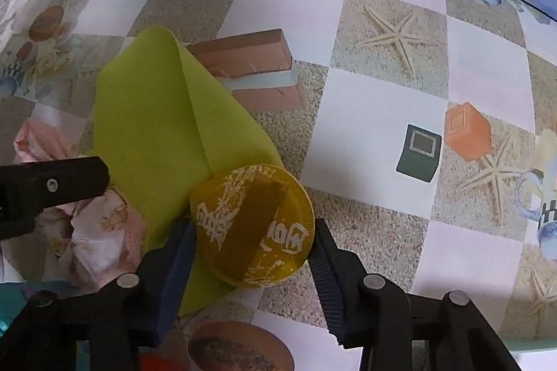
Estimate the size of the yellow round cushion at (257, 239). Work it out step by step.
Physical span ≈ 4.8 cm
Opposite edges: (242, 166), (267, 286)
Span in the image = √((267 - 242)² + (286 - 166)²) = 123 px
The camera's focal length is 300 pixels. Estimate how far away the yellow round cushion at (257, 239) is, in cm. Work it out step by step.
Depth = focal length · physical span / span in the image = 300 · 4.8 / 123 = 11.7 cm
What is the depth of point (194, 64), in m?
0.14
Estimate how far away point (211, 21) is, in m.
0.17
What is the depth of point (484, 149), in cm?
11.7
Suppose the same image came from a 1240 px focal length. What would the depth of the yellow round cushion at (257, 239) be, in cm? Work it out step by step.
Depth = focal length · physical span / span in the image = 1240 · 4.8 / 123 = 48.4 cm
